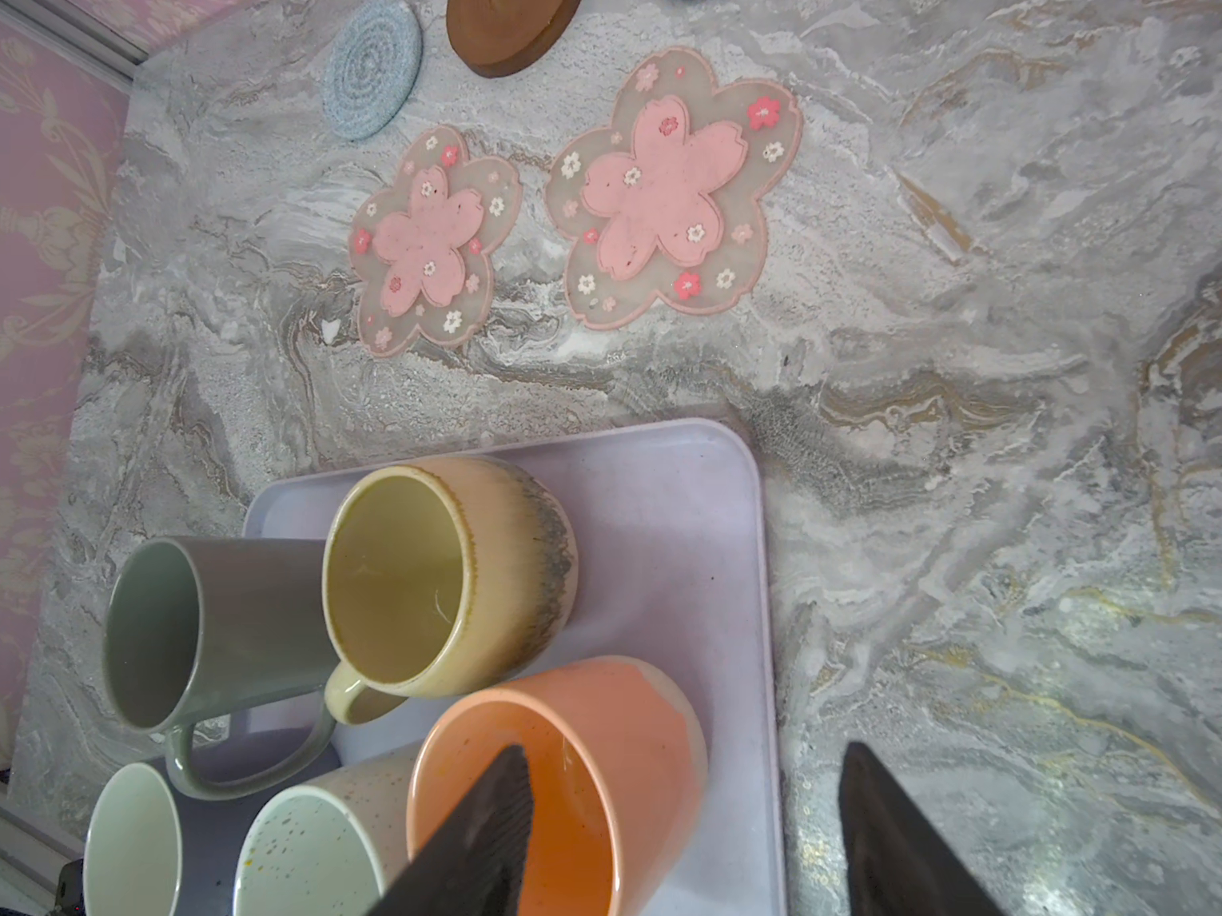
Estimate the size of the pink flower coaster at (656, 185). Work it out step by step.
Physical size ≈ 14.5 cm
Edge pixels: (626, 323), (703, 58)
Size in the image = √((703 - 626)² + (323 - 58)²) = 276 px
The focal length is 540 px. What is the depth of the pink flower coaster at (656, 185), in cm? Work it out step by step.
Distance from the camera = focal length · physical size / size in the image = 540 · 14.5 / 276 = 28.4 cm
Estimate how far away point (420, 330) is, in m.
0.361
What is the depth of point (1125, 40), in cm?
22.2
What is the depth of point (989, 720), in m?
0.212
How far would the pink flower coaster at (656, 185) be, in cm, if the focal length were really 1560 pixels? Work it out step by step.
Distance from the camera = focal length · physical size / size in the image = 1560 · 14.5 / 276 = 82.0 cm
